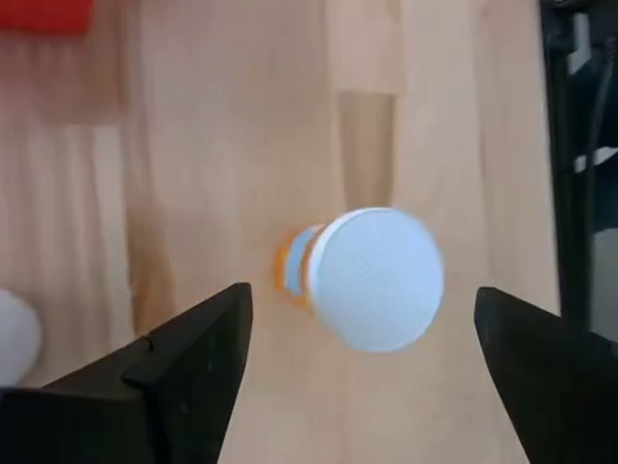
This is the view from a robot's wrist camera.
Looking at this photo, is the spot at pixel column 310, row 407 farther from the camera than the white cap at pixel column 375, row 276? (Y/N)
Y.
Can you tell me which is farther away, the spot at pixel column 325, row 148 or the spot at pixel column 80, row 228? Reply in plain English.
It's the spot at pixel column 325, row 148.
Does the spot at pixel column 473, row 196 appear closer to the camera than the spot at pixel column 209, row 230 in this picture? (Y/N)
N.
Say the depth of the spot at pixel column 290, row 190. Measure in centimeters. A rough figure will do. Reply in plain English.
That's 19 centimeters.
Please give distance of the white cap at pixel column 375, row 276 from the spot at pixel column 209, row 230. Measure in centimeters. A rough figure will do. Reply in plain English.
Roughly 8 centimeters in a straight line.
